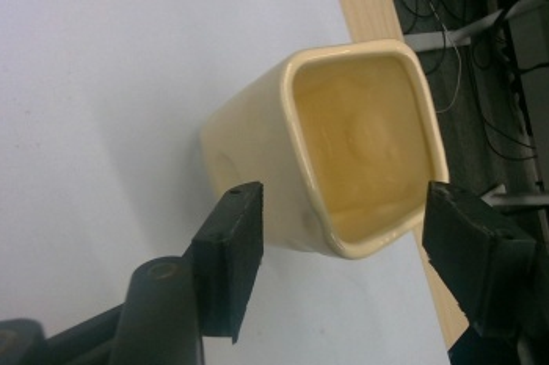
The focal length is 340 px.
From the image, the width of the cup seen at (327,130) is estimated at 8cm.
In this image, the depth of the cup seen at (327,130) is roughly 21cm.
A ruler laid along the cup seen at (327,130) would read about 12cm.
